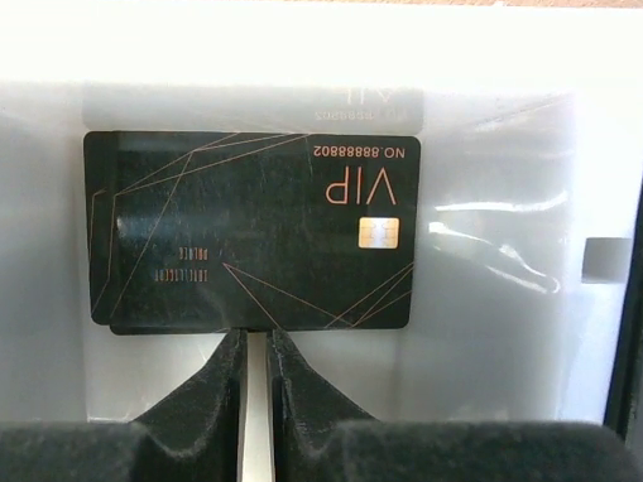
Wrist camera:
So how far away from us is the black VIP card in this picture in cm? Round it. 14
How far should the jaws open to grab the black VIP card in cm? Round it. 6
